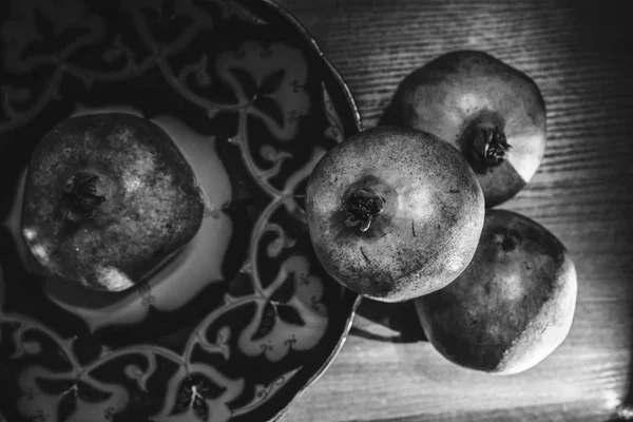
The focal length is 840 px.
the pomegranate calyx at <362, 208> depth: 368 millimeters
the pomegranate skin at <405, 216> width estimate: 81 millimeters
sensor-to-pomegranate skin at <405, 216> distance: 377 millimeters
